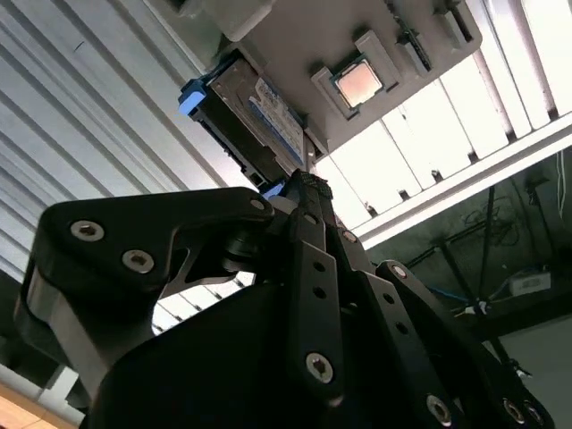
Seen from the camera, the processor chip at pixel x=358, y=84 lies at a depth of 12 inches.
